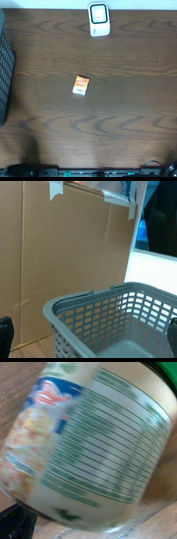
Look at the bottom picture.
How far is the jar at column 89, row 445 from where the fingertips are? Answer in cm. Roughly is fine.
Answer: 5 cm.
